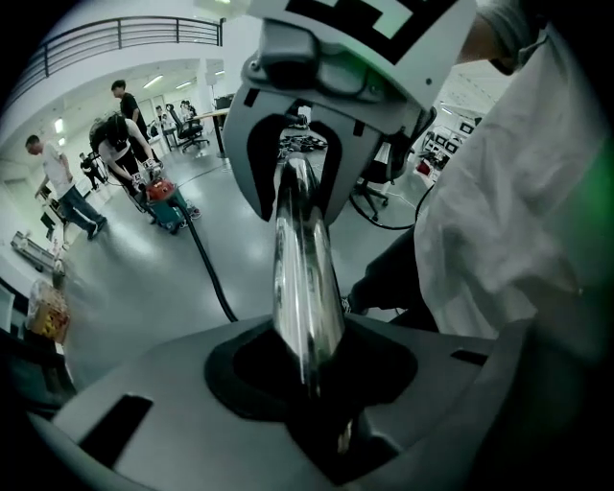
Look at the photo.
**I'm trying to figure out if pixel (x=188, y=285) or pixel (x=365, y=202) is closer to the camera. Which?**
Pixel (x=188, y=285).

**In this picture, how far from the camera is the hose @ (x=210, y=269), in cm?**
92.9 centimeters.

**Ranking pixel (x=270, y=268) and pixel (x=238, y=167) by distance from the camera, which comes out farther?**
Pixel (x=270, y=268).

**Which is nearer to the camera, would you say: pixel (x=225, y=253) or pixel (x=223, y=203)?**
Pixel (x=225, y=253).

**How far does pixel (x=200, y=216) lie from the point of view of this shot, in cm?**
124.6 centimeters.

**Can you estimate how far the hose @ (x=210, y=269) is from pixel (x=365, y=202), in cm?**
165.3 centimeters.

